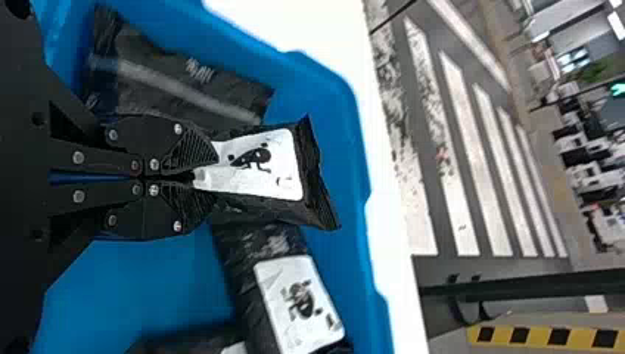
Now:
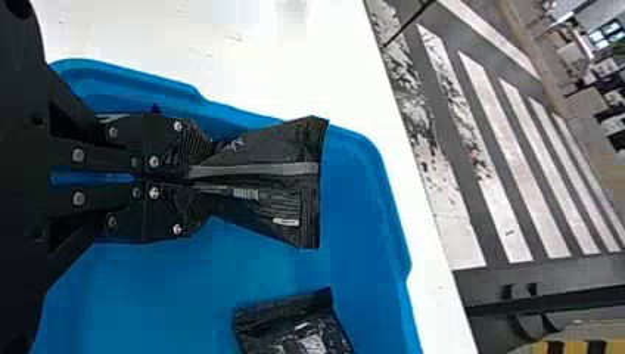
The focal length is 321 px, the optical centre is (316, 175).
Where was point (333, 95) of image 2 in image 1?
[320, 48]
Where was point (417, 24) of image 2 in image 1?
[405, 16]
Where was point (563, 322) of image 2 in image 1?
[496, 311]
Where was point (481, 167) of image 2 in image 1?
[445, 164]
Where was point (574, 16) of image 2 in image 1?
[548, 38]
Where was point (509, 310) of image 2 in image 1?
[451, 292]
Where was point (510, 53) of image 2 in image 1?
[486, 63]
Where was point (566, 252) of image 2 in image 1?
[509, 252]
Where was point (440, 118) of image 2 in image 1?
[413, 112]
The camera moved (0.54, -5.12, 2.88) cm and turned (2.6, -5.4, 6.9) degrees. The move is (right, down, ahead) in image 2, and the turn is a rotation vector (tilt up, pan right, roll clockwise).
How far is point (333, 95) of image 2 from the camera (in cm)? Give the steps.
In image 1: (320, 48)
Lens distortion: small
Corrected for the turn = (320, 48) rotated by (-2.6, 5.4, -6.9) degrees = (336, 63)
Shift in y = 63 − 95 = -32 px
Pixels from centre = 63 − 175 = -112 px
Depth = (focal length × move down − pixels from centre × move ahead) ÷ shift = (321 × (-5.12) − (-112) × 2.88) ÷ (-32) = (-1643.52 − (-322.56)) ÷ (-32) = -1320.96 ÷ (-32) = 41.3 cm
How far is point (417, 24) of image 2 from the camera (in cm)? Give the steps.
In image 1: (405, 16)
Lens distortion: small
Corrected for the turn = (405, 16) rotated by (-2.6, 5.4, -6.9) degrees = (417, 18)
Shift in y = 18 − 24 = -6 px, too small to triangulate
Depth ≈ 305.2 cm
